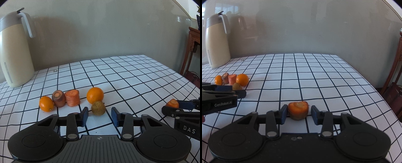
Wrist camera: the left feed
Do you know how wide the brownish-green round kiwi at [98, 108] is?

24 mm

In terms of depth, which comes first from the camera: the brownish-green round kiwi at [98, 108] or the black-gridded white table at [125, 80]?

the brownish-green round kiwi

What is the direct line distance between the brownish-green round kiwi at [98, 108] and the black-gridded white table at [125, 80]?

149 mm

